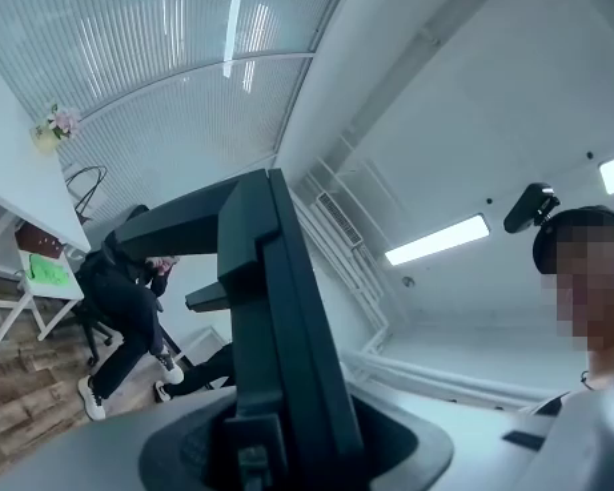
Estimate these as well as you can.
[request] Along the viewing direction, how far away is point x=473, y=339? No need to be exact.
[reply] 1.8 m
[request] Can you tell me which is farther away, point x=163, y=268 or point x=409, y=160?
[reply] Point x=409, y=160
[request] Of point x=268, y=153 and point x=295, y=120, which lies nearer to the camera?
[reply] Point x=295, y=120
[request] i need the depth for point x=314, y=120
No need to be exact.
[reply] 1.9 m
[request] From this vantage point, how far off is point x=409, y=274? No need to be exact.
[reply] 2.7 m
